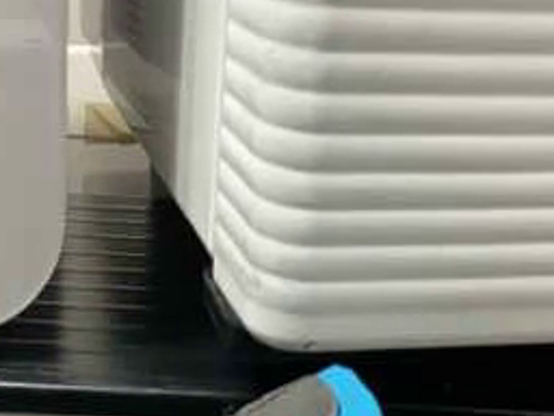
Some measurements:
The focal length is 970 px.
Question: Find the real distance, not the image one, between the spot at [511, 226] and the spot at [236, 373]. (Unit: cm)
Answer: 10.7 centimeters

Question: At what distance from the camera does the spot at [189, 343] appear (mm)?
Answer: 328 millimeters

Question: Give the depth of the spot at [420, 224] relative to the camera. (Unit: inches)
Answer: 9.8 inches

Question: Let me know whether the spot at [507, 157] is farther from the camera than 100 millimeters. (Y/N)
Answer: Y

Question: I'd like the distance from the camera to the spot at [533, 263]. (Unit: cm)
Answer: 25.9 centimeters

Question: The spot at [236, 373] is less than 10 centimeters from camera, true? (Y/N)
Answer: N

